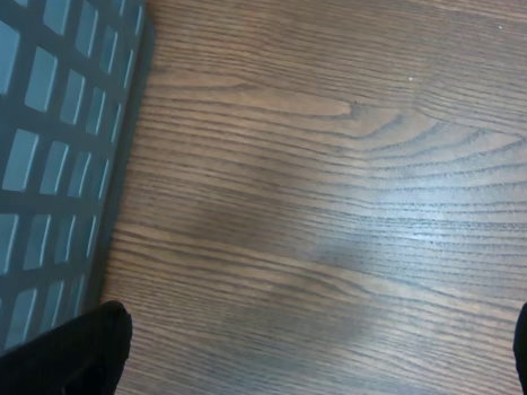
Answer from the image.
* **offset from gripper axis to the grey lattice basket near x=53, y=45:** 0.118 meters to the left; 0.060 meters up.
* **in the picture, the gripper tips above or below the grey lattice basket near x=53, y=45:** Below.
